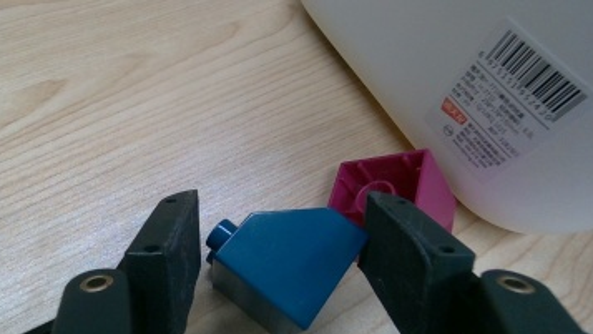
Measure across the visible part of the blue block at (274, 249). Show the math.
True size ≈ 2.6 cm
Opposite edges: (241, 224), (331, 292)
Size in the image = √((331 − 241)² + (292 − 224)²) = 113 px
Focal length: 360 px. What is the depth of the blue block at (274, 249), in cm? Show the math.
Distance from the camera = focal length × true size / size in the image = 360 × 2.6 / 113 = 8.3 cm
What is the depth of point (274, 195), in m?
0.135
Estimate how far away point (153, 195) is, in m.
0.129
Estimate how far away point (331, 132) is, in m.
0.150
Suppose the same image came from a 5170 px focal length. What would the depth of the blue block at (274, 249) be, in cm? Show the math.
Distance from the camera = focal length × true size / size in the image = 5170 × 2.6 / 113 = 119.0 cm
